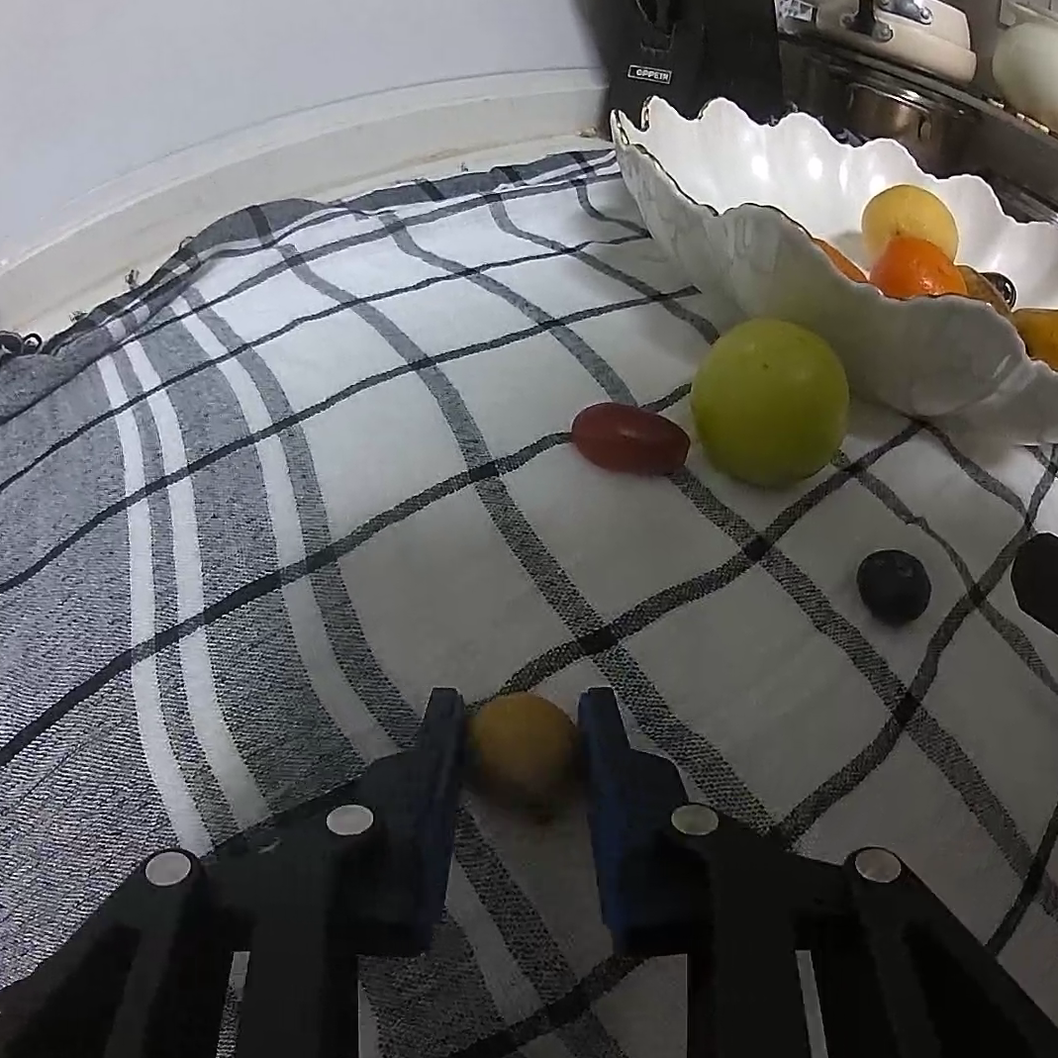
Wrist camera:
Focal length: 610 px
Physically, between the dark blueberry located at (x=895, y=585) and the green apple located at (x=771, y=402), the wider object is the green apple.
For the small yellow fruit located at (x=524, y=751) to get to the checked cloth located at (x=291, y=474), it must be dragged across the image to the left.
The green apple located at (x=771, y=402) is offset from the dark blueberry located at (x=895, y=585), in the camera's directions, by 1.2 in to the left, 1.9 in up and 0.5 in forward.
In this shot, the vertical image direction of the small yellow fruit located at (x=524, y=751) with respect to the red grape located at (x=629, y=439) is down.
Since the checked cloth located at (x=291, y=474) won't move, the red grape located at (x=629, y=439) must go to the left in the image to meet it.
depth from camera, the small yellow fruit located at (x=524, y=751) vs the checked cloth located at (x=291, y=474): closer
